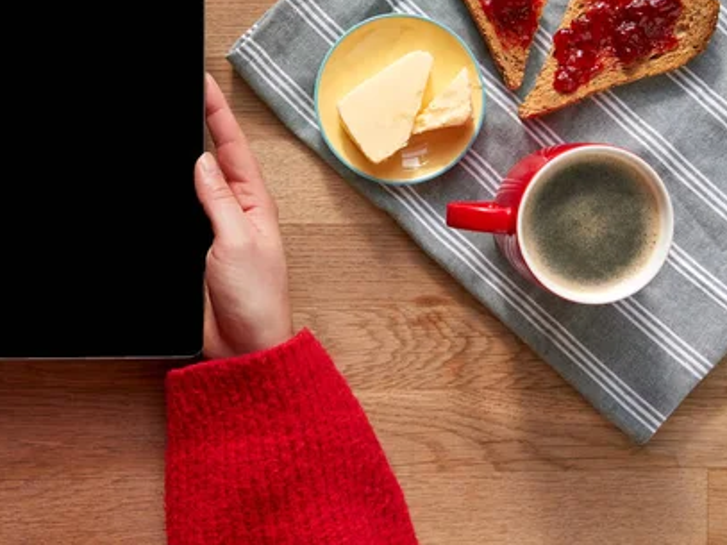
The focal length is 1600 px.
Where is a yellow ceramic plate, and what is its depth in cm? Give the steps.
Pixel: (374, 59)
Opposite edges: (370, 20), (427, 179)
Size in pixels = √((427 − 370)² + (179 − 20)²) = 169 px
Physical size ≈ 9.9 cm
Distance = focal length × physical size / size in pixels = 1600 × 9.9 / 169 = 93.7 cm
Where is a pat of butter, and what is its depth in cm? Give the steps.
Pixel: (386, 106)
Opposite edges: (359, 147), (422, 52)
Size in pixels = √((422 − 359)² + (147 − 52)²) = 114 px
Physical size ≈ 6.5 cm
Distance = focal length × physical size / size in pixels = 1600 × 6.5 / 114 = 91.2 cm
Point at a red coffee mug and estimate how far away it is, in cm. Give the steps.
Pixel: (522, 197)
Opposite edges: (449, 204), (670, 240)
Size in pixels = √((670 − 449)² + (240 − 204)²) = 224 px
Physical size ≈ 12.5 cm
Distance = focal length × physical size / size in pixels = 1600 × 12.5 / 224 = 89.3 cm
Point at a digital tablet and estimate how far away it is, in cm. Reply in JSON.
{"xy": [52, 138], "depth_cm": 89.2}
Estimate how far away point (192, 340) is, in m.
0.901
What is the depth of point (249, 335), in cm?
91.4
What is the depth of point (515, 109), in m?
0.946
